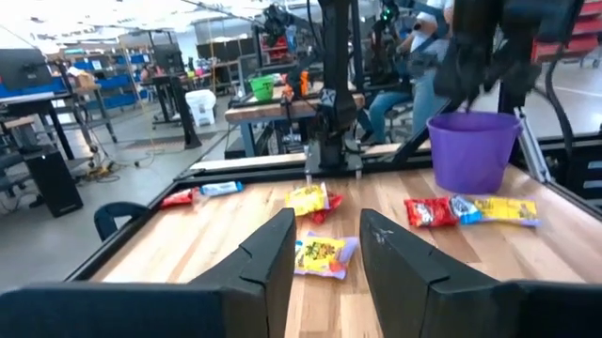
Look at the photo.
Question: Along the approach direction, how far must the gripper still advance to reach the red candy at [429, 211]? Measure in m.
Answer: 0.329

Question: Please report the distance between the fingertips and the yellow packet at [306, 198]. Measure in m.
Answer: 0.439

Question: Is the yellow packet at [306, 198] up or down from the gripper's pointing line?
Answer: down

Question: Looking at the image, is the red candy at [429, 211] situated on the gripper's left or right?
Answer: right

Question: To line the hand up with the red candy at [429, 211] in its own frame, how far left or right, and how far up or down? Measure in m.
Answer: right 0.186, down 0.166

